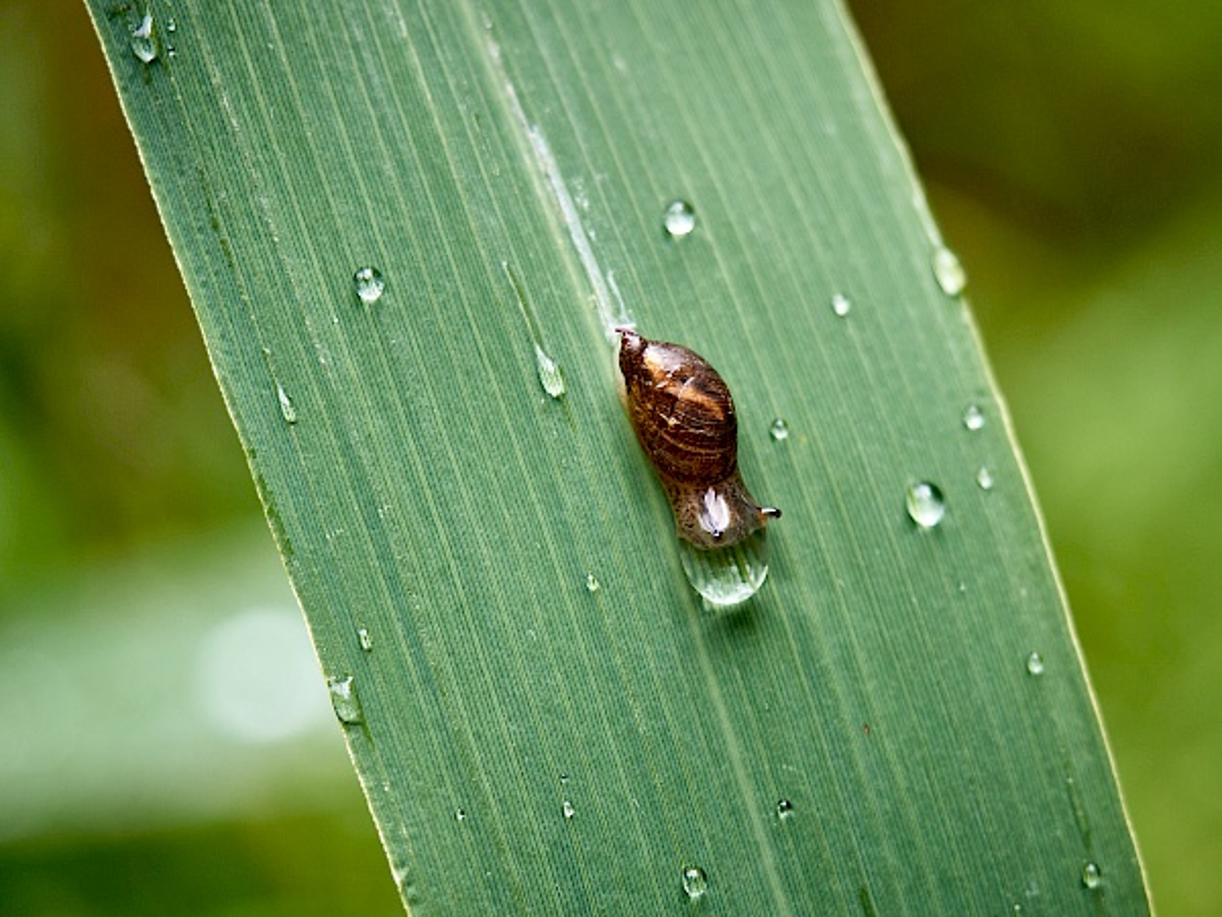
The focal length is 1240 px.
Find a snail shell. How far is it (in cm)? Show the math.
Position in the image: (689, 439)
Edge pixels: (630, 329), (736, 543)
Span in the image = sqrt((736 - 630)^2 + (543 - 329)^2) = 239 px
True span ≈ 1.0 cm
Distance from the camera = focal length * true span / span in the image = 1240 * 1.0 / 239 = 5.2 cm
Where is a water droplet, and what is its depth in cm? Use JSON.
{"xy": [728, 569], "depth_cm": 5.4}
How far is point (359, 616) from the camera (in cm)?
5.1
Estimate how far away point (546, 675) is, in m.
0.052
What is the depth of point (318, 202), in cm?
5.3
